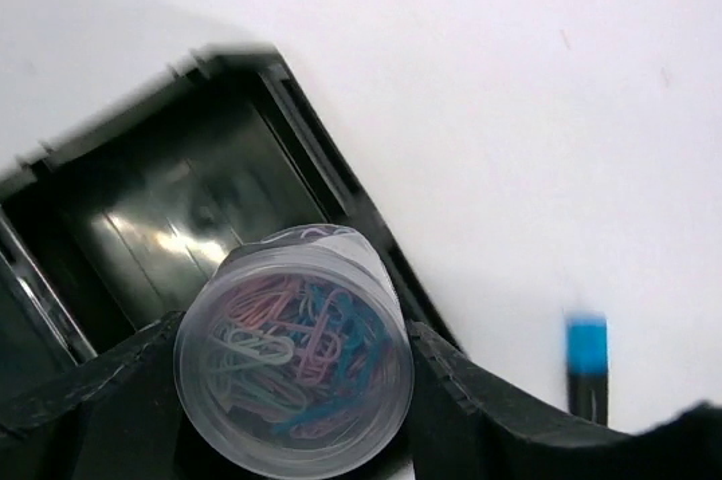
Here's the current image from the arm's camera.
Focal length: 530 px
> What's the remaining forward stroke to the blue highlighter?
12.0cm
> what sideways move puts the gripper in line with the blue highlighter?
Right: 19.3cm
